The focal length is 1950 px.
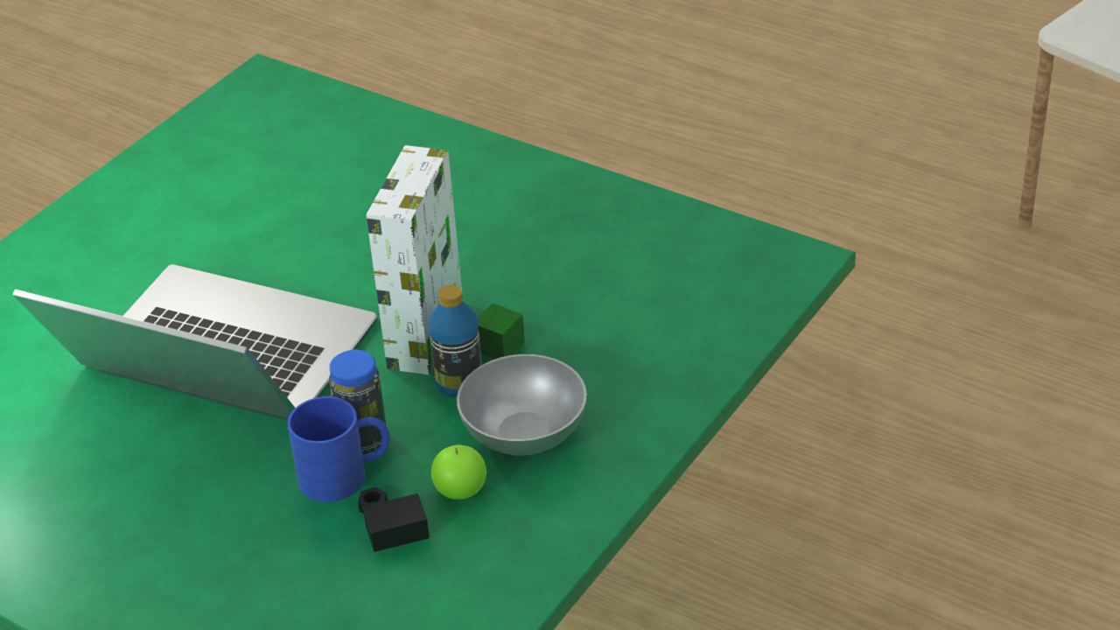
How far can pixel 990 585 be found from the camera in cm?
329.6

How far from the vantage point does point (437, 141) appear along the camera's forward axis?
2.988m

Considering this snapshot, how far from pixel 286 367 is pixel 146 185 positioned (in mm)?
517

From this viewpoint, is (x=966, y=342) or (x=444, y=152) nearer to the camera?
(x=444, y=152)

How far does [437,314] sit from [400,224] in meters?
0.132

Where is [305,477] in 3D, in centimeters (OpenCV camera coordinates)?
(-31.0, 19.8, 237.5)

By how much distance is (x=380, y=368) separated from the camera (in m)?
2.581

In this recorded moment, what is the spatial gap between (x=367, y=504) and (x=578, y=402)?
30.1 cm

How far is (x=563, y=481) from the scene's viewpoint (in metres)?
2.400

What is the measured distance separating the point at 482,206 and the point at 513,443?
57.2cm

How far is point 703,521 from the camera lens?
3444 mm

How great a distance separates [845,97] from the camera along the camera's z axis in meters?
4.465

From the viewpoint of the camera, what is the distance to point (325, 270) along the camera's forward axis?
275.0 cm

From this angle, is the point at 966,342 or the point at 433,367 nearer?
the point at 433,367

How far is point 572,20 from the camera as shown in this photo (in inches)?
188.32

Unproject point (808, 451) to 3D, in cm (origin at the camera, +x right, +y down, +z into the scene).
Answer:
(45.5, 25.1, 356.8)

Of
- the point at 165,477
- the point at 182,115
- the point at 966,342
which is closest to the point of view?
the point at 165,477
